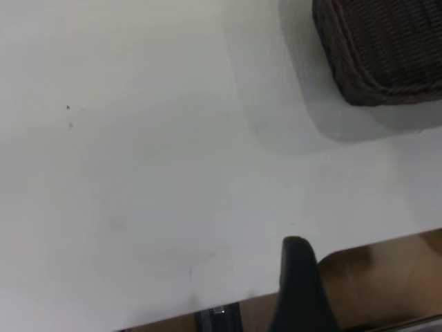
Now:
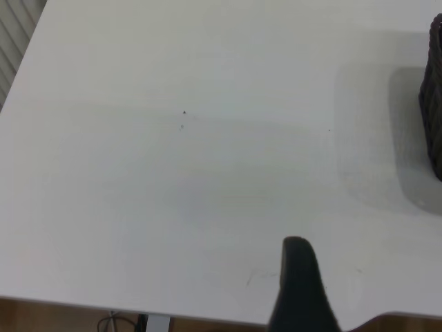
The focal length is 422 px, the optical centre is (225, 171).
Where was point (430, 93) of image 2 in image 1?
[321, 15]
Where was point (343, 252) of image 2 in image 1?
[273, 208]
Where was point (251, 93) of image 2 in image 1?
[137, 61]
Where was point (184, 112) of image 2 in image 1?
[67, 107]
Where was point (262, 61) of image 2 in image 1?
[138, 18]
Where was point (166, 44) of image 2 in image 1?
[22, 27]
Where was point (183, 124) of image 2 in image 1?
[71, 118]
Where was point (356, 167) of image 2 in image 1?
[265, 114]
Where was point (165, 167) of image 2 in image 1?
[67, 174]
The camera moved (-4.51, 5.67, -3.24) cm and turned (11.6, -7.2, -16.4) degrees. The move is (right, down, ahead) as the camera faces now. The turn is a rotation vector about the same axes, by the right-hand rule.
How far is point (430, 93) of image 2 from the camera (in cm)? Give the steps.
In image 1: (321, 15)
Lens distortion: small
Corrected for the turn = (321, 15) rotated by (-11.6, 7.2, 16.4) degrees = (401, 141)
Disparity in y = 141 - 93 = 48 px
Pixels from centre = 141 - 171 = -30 px
Depth = (focal length * move down - pixels from centre * move ahead) / disparity = (422 * 5.67 - (-30) * (-3.24)) / 48 = (2392.74 - 97.2) / 48 = 2295.54 / 48 = 47.8 cm
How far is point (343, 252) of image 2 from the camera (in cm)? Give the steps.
In image 1: (273, 208)
Lens distortion: small
Corrected for the turn = (273, 208) rotated by (-11.6, 7.2, 16.4) degrees = (304, 319)
Disparity in y = 319 - 252 = 67 px
Pixels from centre = 319 - 171 = 148 px
Depth = (focal length * move down - pixels from centre * move ahead) / disparity = (422 * 5.67 - 148 * (-3.24)) / 67 = (2392.74 - (-479.52)) / 67 = 2872.26 / 67 = 42.9 cm
